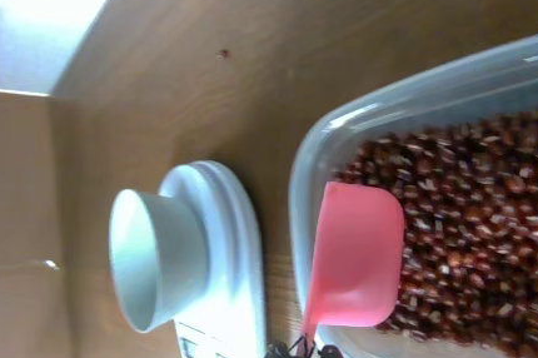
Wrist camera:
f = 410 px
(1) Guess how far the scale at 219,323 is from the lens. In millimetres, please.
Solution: 363 millimetres
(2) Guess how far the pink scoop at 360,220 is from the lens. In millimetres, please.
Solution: 117 millimetres
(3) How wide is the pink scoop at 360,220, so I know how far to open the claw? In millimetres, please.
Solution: 25 millimetres
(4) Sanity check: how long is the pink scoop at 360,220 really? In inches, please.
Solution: 1.6 inches
